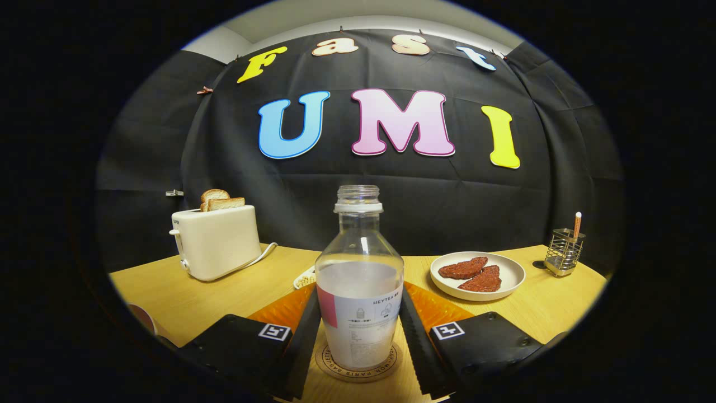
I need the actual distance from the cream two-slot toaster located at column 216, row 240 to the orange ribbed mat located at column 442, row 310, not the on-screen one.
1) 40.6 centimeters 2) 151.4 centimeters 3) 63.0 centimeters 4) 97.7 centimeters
1
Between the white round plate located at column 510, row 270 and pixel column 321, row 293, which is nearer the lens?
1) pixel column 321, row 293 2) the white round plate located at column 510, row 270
1
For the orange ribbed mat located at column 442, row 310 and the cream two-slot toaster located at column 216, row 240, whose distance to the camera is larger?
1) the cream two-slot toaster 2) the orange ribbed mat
1
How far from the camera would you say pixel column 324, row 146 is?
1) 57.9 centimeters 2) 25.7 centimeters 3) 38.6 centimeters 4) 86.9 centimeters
1
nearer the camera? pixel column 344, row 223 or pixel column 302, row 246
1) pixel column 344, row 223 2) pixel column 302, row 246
1
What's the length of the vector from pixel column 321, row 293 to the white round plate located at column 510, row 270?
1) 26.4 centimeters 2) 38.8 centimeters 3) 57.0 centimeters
2
